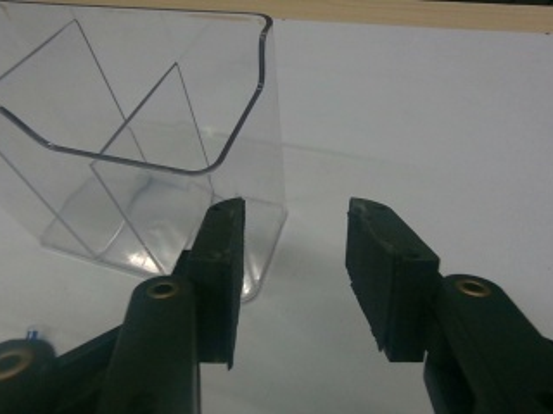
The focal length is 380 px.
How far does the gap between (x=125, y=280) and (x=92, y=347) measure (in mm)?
132

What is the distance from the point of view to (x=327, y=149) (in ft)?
0.758

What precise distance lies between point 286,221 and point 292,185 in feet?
0.084

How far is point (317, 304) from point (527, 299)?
89 millimetres

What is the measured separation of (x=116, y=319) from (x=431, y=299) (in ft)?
0.487

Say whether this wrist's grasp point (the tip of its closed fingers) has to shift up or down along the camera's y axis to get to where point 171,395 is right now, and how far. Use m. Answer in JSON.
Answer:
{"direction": "down", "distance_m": 0.018}

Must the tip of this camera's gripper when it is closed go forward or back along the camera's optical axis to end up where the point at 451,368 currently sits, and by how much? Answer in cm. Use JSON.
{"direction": "back", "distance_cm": 5.1}

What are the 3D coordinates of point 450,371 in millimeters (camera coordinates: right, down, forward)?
(28, 27, 62)

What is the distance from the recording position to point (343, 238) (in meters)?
0.190

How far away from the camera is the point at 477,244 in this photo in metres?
0.182

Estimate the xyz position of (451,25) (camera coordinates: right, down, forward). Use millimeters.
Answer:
(158, -164, 342)

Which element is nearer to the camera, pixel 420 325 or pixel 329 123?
pixel 420 325

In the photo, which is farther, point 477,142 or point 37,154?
point 477,142

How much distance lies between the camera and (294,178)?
0.716 feet

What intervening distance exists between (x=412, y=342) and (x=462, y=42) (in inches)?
11.54

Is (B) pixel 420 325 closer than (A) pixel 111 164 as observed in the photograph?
Yes

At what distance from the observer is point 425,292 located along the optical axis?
7.1 cm

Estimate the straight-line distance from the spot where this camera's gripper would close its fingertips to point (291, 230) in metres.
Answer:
0.083

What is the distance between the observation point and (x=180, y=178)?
4.31 inches

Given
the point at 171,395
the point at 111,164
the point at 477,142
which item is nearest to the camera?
the point at 171,395

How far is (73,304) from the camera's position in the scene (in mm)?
178

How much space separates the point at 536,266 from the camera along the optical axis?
0.172 meters

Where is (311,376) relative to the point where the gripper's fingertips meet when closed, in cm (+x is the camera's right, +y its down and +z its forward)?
(0.9, 6.2, 3.8)

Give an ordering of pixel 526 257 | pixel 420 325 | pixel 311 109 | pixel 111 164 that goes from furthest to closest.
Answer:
1. pixel 311 109
2. pixel 526 257
3. pixel 111 164
4. pixel 420 325

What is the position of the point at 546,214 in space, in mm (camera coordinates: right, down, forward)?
(133, 4, 188)

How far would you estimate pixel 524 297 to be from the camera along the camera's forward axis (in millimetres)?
163
